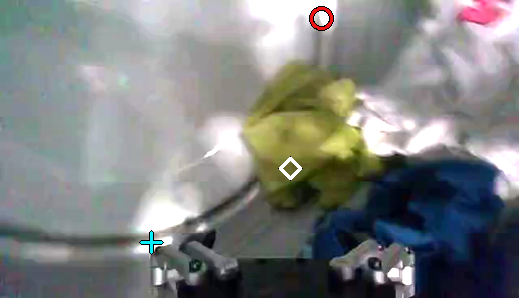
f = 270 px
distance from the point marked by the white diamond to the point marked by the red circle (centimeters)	25.4
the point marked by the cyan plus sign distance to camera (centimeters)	43.1
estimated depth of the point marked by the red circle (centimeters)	43.9
